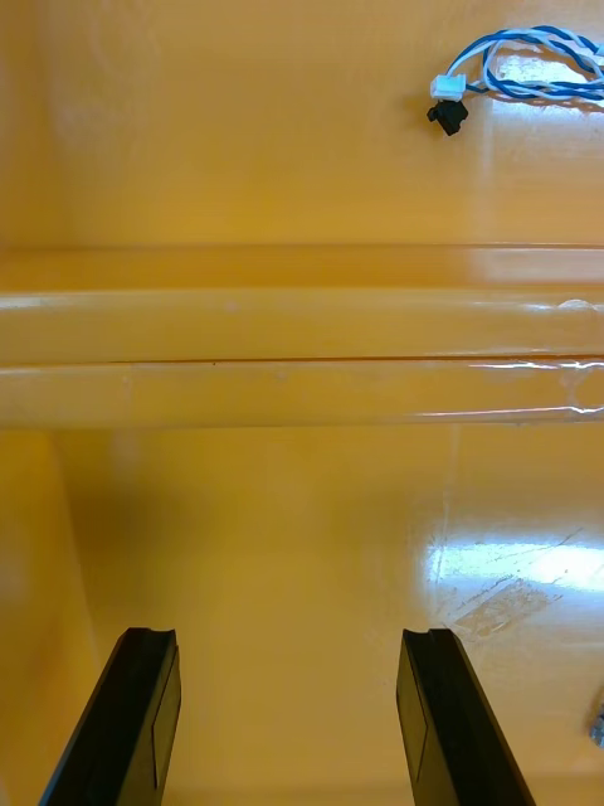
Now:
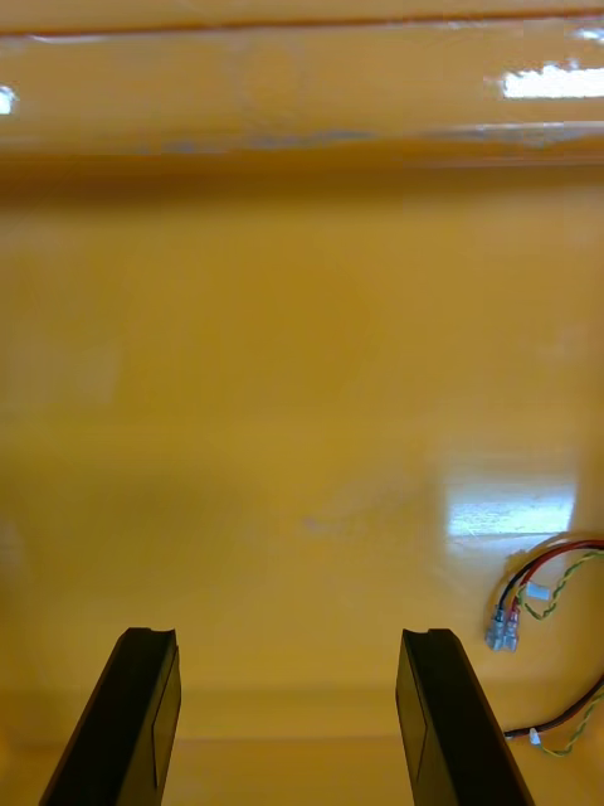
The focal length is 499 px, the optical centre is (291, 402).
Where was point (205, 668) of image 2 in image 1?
[330, 764]
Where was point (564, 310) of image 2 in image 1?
out of view
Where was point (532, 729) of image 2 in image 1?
out of view
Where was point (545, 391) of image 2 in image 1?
out of view
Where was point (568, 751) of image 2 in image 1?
out of view
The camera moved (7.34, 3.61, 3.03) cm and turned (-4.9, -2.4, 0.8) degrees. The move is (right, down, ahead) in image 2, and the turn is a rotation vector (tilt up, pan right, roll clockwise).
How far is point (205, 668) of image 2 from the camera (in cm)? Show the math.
In image 1: (330, 764)
Lens distortion: small
Corrected for the turn = (330, 764) rotated by (4.9, 2.4, -0.8) degrees = (353, 703)
Parallax in x = 353 - 205 = 148 px
Pixels from centre = 353 - 291 = 62 px
Depth = (focal length * move right - pixels from centre * move ahead) / parallax = (499 * 7.34 - 62 * 3.03) / 148 = (3662.66 - 187.86) / 148 = 3474.8 / 148 = 23.5 cm
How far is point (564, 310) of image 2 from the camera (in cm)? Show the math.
In image 1: out of view, so can't triangulate
Depth ≈ 16.0 cm
